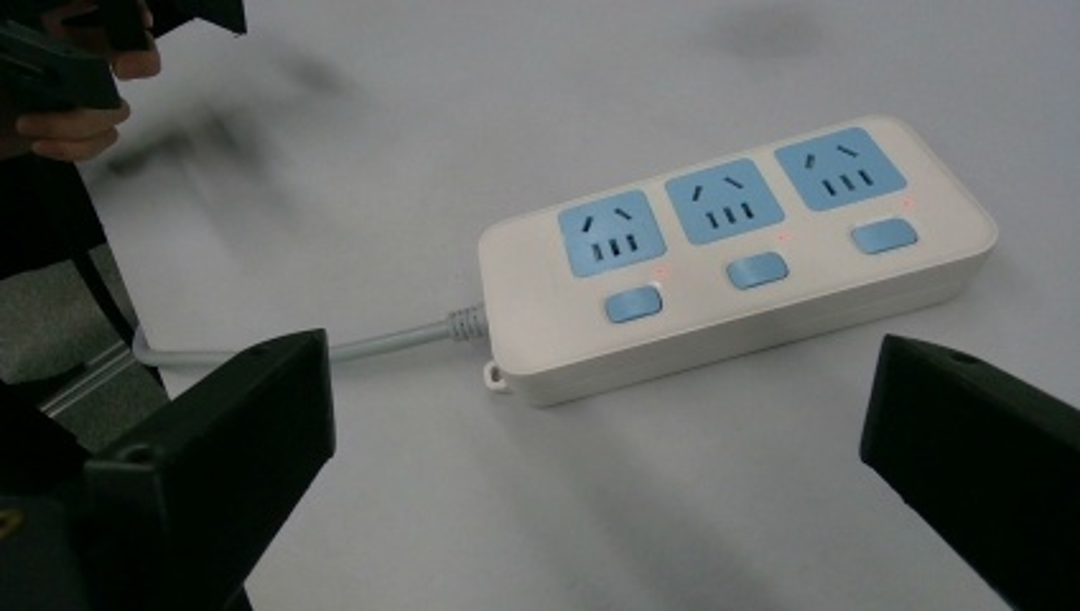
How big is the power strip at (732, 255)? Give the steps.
Real size ≈ 16.4 cm
Edge pixels: (490, 322), (967, 192)
Size in the image = √((967 − 490)² + (322 − 192)²) = 494 px
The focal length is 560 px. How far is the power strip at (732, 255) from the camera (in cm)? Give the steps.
Depth = focal length × real size / size in the image = 560 × 16.4 / 494 = 18.6 cm
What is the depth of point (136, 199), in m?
0.35
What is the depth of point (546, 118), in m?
0.30
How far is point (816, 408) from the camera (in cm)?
18.1
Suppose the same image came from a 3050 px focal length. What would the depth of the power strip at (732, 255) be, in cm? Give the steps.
Depth = focal length × real size / size in the image = 3050 × 16.4 / 494 = 101.3 cm
